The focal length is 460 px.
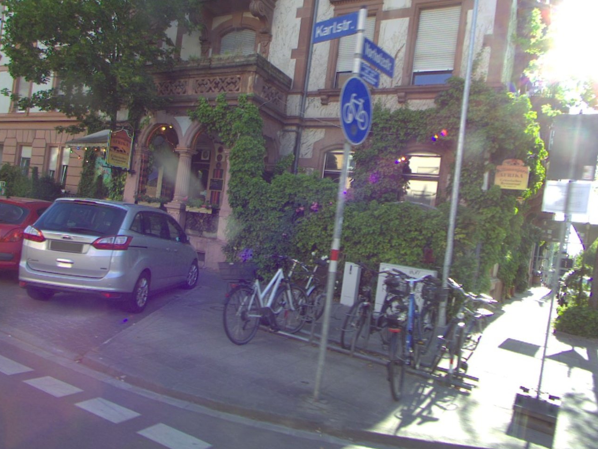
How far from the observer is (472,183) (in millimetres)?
11280

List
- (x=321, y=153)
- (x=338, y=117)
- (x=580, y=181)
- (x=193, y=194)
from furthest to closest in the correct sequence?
(x=193, y=194)
(x=321, y=153)
(x=580, y=181)
(x=338, y=117)

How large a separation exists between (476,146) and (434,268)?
10.3 ft

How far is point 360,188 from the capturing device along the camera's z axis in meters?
12.6

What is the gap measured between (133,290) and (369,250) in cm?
530

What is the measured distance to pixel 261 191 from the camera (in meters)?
11.4

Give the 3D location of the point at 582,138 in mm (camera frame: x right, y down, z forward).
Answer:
(2752, -797, 4624)

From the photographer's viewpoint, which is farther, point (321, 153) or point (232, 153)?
point (321, 153)

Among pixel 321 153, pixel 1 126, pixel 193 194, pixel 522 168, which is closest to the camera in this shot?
pixel 522 168

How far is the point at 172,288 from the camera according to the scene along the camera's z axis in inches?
341

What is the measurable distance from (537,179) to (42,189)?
17712mm

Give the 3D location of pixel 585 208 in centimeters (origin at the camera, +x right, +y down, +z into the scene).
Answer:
(274, -15, 455)

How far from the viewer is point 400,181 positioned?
12.3 metres

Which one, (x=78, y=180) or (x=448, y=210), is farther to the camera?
(x=78, y=180)

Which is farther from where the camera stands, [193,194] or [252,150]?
[193,194]

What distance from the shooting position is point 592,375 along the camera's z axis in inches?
276

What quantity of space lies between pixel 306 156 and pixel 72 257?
27.9ft

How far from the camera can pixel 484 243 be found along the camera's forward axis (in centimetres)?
1114

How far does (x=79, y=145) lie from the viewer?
52.3ft

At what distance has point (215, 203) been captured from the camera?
49.1ft

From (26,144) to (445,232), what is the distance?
19534 mm

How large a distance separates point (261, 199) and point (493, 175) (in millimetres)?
5759

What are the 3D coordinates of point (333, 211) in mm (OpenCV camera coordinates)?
(766, -291, 10525)
